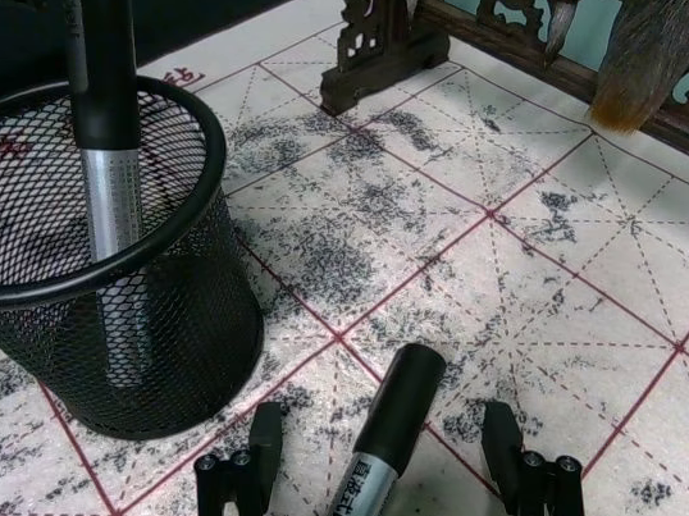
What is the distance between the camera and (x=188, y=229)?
0.13 meters

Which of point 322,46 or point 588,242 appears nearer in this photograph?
point 588,242

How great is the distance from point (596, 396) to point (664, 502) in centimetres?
4.0

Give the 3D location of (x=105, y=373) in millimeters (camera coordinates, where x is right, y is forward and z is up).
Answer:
(-71, 150, -34)

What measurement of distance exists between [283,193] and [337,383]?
109 mm

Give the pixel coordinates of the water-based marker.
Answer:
[401, 393]

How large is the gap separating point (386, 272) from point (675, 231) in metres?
0.15

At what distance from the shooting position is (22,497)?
0.574ft

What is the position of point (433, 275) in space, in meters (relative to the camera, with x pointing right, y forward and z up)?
(0.040, 0.228, -0.008)

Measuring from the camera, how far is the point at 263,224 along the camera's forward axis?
25.0cm

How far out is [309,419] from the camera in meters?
0.19

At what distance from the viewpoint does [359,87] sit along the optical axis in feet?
1.00

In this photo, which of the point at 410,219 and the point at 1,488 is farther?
the point at 410,219

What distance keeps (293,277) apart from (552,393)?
119 mm

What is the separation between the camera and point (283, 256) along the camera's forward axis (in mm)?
237

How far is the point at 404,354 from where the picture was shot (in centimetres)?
19.1

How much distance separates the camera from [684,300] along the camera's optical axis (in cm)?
21.7

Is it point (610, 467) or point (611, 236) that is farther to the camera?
point (611, 236)
